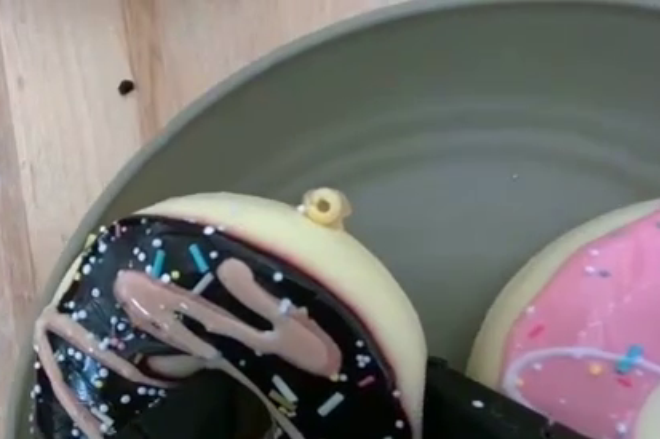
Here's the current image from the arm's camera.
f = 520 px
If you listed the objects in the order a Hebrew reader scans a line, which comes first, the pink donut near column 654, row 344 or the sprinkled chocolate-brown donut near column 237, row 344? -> the pink donut
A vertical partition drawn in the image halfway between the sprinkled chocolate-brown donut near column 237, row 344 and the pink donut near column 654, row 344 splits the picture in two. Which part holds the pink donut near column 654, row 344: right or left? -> right
